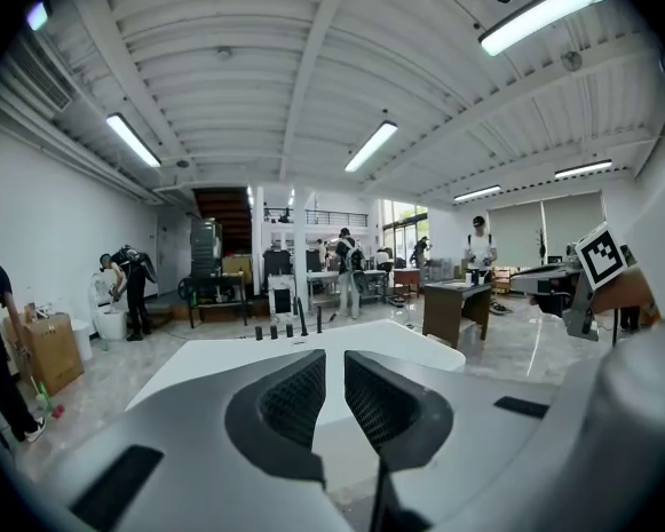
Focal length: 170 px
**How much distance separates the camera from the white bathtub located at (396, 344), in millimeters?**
906 millimeters.

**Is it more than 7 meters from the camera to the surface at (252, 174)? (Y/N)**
N.

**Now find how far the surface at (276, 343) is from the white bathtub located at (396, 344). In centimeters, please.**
70.7 centimeters.

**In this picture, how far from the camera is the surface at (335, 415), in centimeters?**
44.2 centimeters.

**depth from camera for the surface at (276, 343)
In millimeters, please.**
964 millimeters.

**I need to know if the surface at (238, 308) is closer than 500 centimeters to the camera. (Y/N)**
Y.

